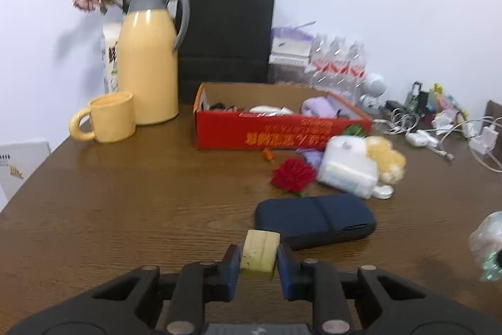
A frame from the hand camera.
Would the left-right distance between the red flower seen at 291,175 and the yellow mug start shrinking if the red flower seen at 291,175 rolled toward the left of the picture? Yes.
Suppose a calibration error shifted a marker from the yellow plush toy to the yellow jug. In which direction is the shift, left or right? Left.
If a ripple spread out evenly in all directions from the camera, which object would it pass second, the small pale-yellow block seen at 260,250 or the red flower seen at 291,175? The red flower.
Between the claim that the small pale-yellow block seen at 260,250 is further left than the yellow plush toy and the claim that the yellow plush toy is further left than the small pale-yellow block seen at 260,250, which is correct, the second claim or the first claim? The first claim.
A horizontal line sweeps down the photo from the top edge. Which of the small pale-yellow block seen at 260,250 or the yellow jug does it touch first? The yellow jug.
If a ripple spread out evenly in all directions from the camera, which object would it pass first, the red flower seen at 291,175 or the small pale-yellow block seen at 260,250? The small pale-yellow block.
